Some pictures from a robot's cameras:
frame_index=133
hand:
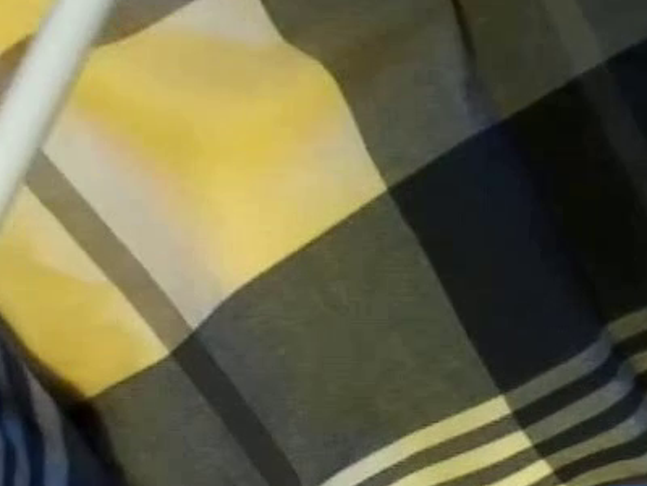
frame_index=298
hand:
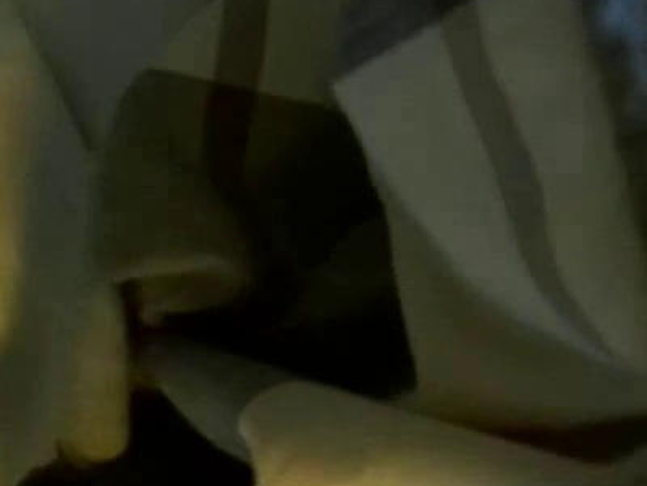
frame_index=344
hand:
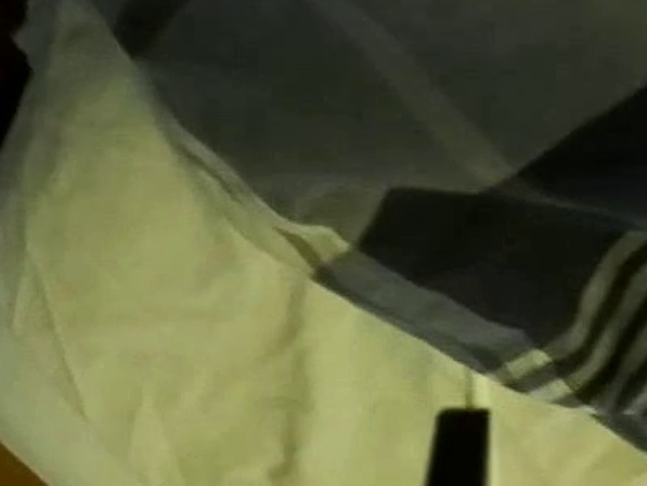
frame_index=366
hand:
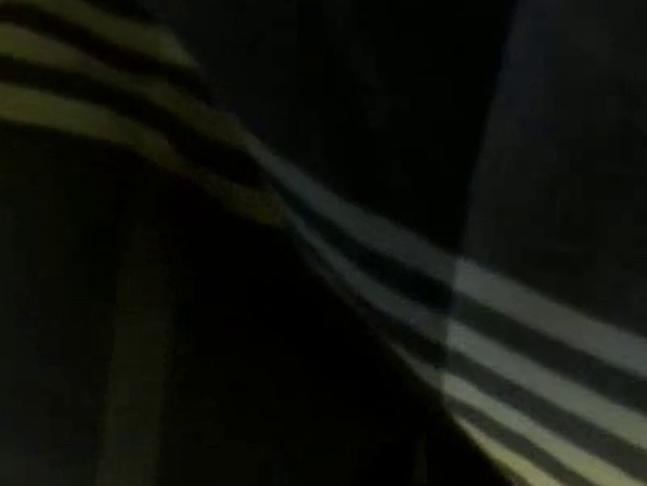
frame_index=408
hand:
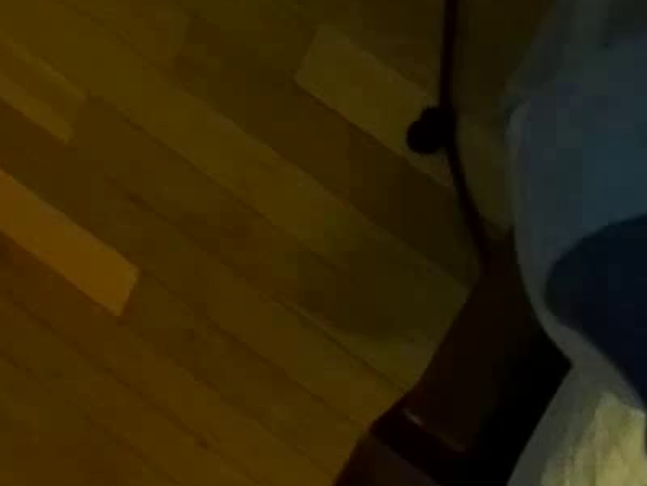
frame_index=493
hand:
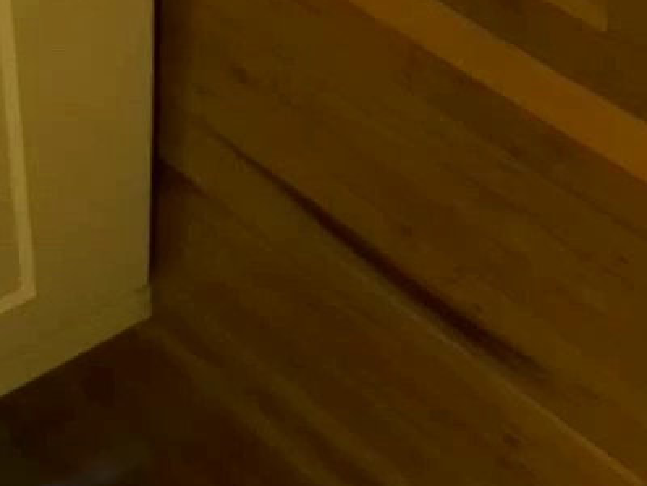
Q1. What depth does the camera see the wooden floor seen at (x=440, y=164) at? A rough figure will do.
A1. about 1.43 metres

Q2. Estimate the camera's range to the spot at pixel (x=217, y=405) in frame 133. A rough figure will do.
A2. about 0.33 metres

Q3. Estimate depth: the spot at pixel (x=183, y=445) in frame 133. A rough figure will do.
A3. about 0.33 metres

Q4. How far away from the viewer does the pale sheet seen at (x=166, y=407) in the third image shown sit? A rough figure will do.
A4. about 0.41 metres

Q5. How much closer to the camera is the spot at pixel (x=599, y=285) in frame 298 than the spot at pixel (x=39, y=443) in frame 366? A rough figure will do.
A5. 0.06 metres

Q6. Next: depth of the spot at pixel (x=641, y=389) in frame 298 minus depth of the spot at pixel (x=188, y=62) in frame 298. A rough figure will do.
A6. about -0.10 metres

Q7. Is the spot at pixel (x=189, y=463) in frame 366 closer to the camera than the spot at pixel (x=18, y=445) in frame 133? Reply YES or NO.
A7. YES

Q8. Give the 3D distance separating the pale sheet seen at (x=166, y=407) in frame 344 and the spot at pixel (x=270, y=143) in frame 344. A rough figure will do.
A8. about 0.17 metres

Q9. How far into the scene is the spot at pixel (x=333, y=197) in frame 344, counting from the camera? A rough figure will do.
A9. about 0.27 metres

